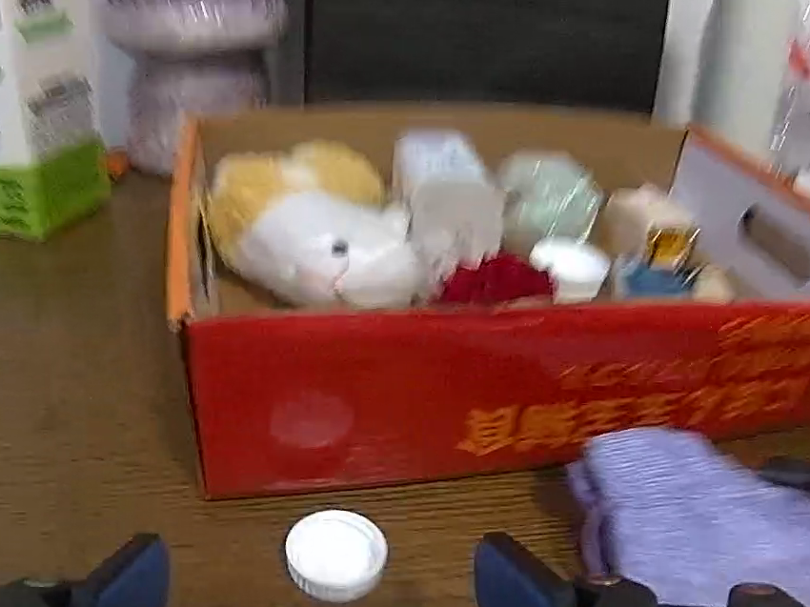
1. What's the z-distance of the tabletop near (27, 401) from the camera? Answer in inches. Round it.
11 in
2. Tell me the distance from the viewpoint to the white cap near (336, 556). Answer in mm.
203 mm
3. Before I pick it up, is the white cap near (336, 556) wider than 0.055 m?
no
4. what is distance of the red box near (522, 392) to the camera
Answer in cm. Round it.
22 cm
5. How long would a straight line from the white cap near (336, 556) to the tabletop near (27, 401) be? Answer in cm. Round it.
15 cm
